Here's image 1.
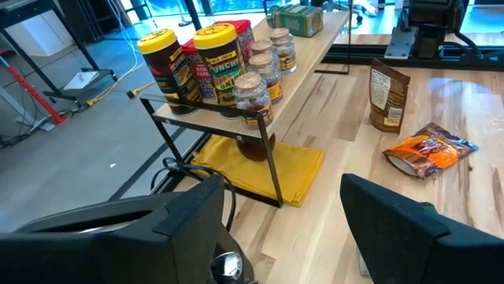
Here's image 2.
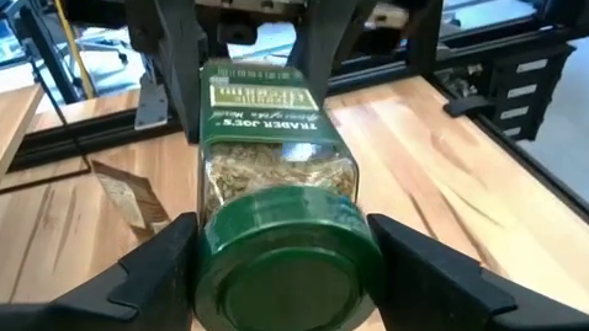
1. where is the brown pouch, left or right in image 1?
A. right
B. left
A
